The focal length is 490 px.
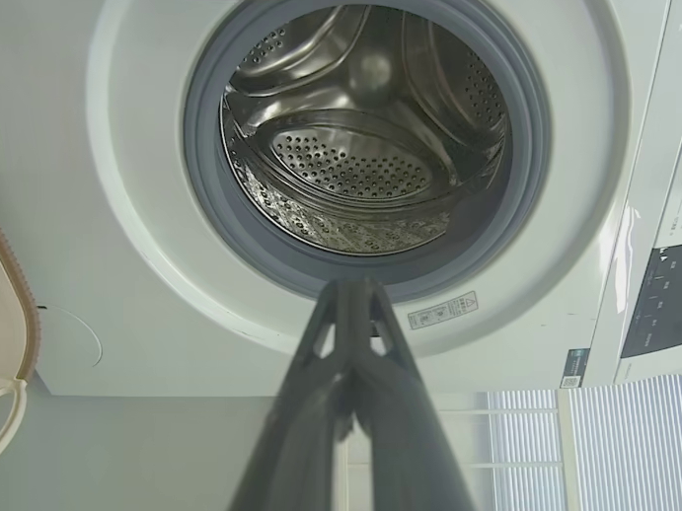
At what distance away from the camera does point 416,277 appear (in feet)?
1.76

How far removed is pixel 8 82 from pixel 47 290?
0.24 metres

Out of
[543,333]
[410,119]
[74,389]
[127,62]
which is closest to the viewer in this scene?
[127,62]

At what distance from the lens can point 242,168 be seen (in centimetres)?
53.8

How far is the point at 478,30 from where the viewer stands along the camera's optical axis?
0.39 m

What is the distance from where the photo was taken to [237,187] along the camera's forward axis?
523 mm

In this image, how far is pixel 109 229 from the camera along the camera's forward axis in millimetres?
513

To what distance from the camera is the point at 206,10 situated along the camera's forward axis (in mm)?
404

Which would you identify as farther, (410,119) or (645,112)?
(410,119)

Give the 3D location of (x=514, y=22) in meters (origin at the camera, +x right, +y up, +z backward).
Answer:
(0.140, 0.189, -0.383)

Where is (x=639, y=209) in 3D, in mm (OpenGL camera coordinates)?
(287, 44, -447)

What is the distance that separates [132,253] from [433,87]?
504mm

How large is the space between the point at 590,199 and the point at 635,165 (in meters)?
0.05

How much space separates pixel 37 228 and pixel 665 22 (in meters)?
0.62

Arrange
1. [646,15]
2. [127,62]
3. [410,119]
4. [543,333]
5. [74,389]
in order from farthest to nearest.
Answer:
[410,119], [74,389], [543,333], [127,62], [646,15]

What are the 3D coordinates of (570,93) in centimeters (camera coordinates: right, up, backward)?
(19.8, 14.0, -40.5)

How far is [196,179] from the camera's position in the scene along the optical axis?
1.597ft

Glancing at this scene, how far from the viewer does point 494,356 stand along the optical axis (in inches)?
21.92

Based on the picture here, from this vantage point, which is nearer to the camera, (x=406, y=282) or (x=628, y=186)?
(x=628, y=186)

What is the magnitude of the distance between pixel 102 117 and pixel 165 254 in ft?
0.50

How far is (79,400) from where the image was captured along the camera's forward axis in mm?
776

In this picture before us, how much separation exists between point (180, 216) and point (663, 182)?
1.562ft
